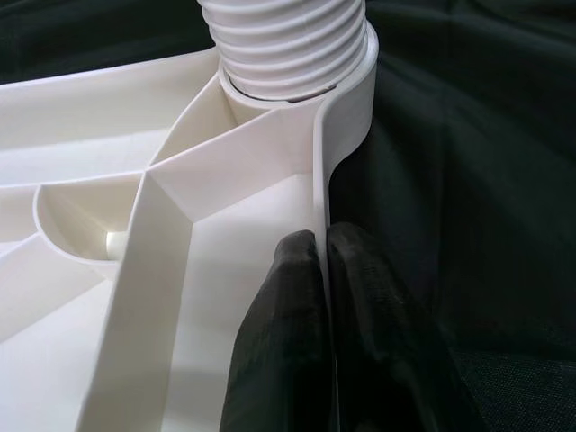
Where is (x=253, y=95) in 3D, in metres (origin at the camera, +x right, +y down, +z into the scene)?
(-0.014, -0.044, 0.137)

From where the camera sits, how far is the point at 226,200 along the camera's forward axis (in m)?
0.16

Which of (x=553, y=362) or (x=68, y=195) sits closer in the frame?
(x=553, y=362)

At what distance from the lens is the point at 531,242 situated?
0.13m

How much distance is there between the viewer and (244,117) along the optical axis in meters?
0.15

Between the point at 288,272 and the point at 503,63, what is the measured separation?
6.92 inches

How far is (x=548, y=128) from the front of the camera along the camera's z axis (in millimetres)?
157

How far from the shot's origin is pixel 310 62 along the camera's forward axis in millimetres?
119

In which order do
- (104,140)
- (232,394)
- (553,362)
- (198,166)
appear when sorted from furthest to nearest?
(104,140), (198,166), (553,362), (232,394)

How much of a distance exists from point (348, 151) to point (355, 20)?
52 mm

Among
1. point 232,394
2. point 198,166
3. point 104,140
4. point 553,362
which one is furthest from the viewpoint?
point 104,140

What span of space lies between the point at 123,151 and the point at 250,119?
0.10m

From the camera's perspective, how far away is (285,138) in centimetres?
14.3

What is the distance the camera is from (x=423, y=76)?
0.605 feet

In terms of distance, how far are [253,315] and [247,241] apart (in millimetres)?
87

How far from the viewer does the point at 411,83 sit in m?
0.18

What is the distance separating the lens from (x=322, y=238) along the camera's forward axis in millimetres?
90

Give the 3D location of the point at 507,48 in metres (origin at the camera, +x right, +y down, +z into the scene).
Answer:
(0.110, -0.085, 0.186)

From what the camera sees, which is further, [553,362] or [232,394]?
[553,362]

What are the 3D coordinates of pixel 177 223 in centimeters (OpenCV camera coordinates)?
(-4.8, 0.4, 15.7)

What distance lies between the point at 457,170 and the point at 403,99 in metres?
0.05

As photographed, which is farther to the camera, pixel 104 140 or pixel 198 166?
pixel 104 140

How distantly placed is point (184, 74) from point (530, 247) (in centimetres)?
16.7
